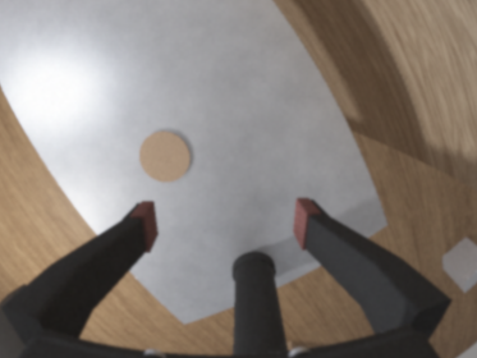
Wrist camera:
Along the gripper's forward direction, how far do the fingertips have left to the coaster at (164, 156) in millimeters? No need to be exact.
292
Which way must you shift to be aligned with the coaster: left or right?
left
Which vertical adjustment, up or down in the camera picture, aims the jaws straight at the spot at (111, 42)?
up
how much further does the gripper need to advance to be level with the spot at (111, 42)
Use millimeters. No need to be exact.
292
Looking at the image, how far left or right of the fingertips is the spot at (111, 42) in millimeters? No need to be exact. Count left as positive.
195
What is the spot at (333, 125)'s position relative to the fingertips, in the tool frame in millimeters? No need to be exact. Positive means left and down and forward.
(-188, -30, 282)
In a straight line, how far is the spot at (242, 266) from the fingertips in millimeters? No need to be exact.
359
